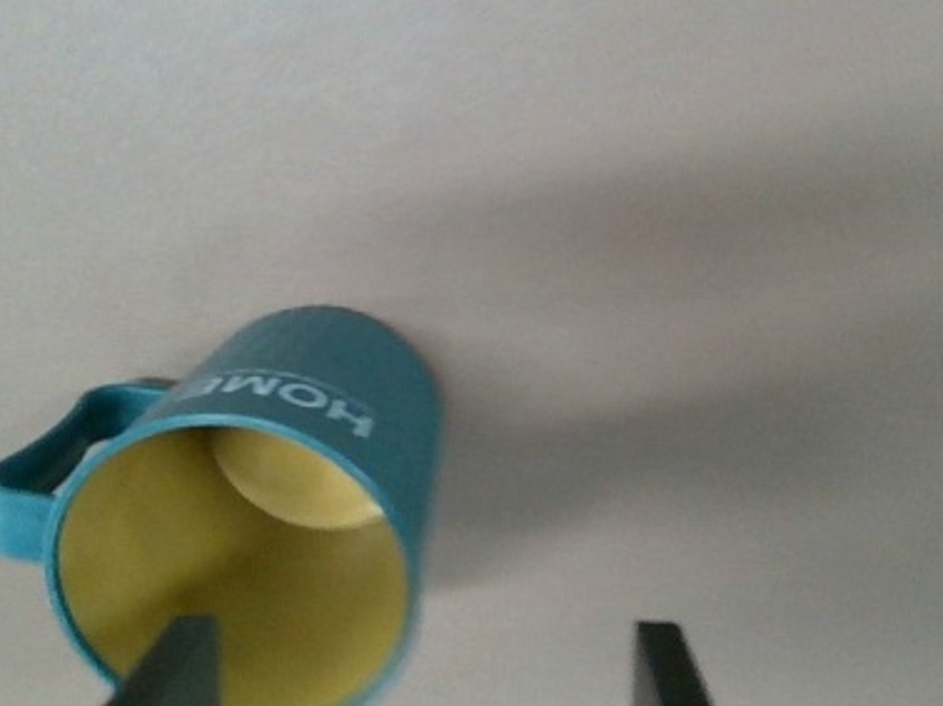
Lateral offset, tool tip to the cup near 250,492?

6.4 cm left

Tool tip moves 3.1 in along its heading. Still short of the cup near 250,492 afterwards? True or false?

True

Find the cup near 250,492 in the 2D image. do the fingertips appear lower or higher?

Lower

